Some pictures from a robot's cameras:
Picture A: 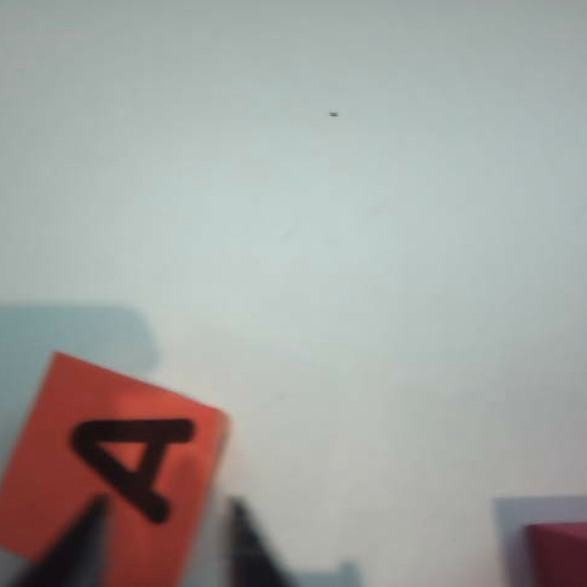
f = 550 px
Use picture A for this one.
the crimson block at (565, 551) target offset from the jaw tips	Right by 10.8 cm, down by 6.3 cm, forward by 4.1 cm
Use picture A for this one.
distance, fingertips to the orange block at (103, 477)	4.9 cm
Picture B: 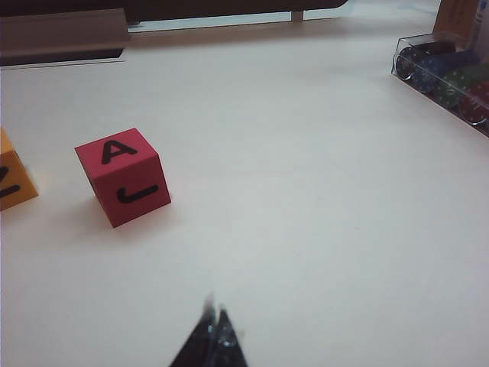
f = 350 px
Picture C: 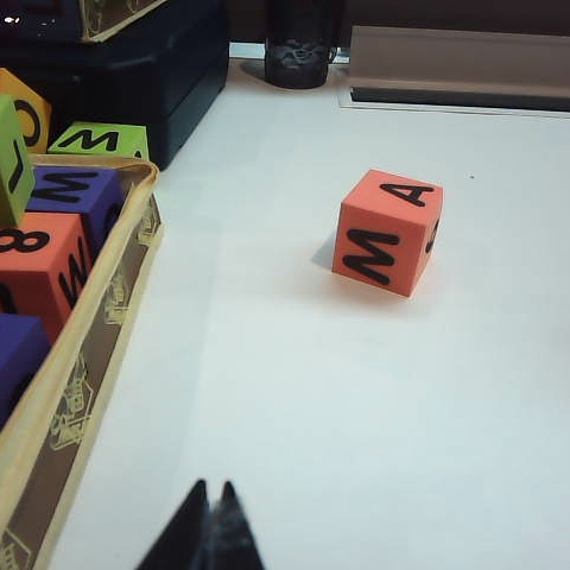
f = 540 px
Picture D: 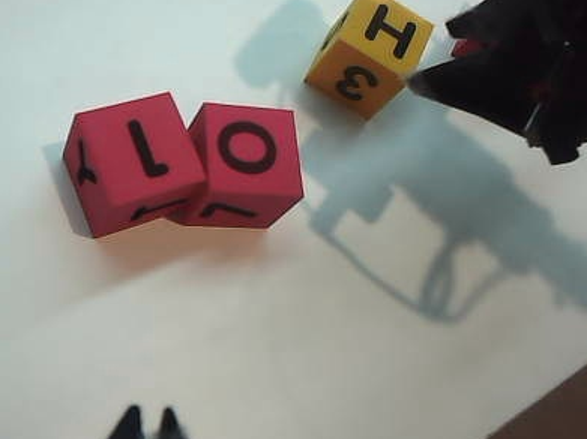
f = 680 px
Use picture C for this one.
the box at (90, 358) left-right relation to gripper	Left
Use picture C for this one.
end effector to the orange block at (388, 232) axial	21.8 cm
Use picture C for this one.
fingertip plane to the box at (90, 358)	13.0 cm
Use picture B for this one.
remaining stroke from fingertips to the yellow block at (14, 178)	18.4 cm
